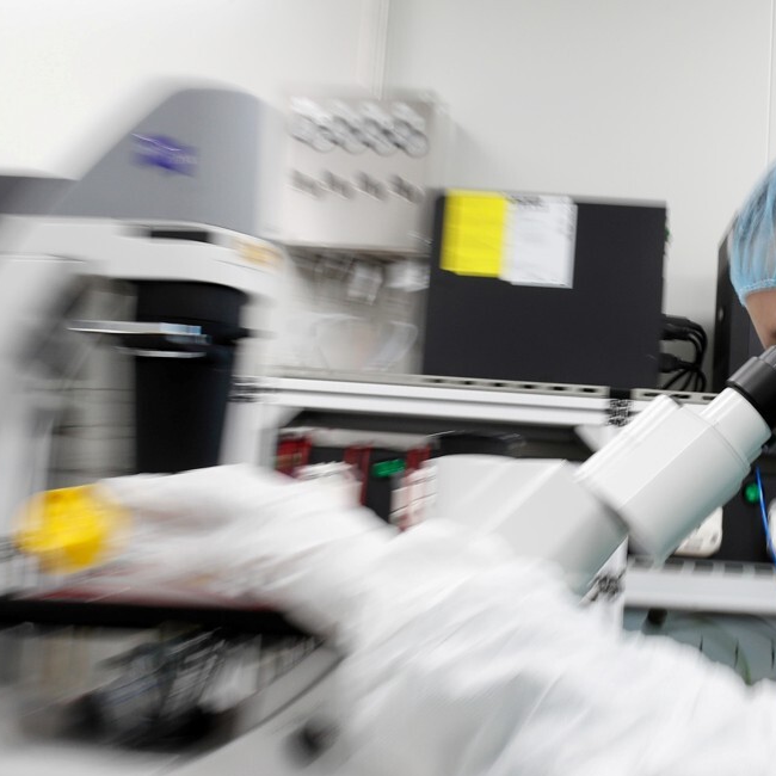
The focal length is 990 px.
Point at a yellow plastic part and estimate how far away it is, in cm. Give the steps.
Pixel: (69, 529)
Edge pixels: (18, 541), (125, 515)
Span in pixels = sqrt((125 - 18)^2 + (541 - 515)^2) = 110 px
True span ≈ 5.0 cm
Depth = focal length * true span / span in pixels = 990 * 5.0 / 110 = 45.0 cm
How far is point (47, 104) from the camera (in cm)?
123.9
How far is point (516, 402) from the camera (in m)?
0.91
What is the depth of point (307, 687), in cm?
43.2
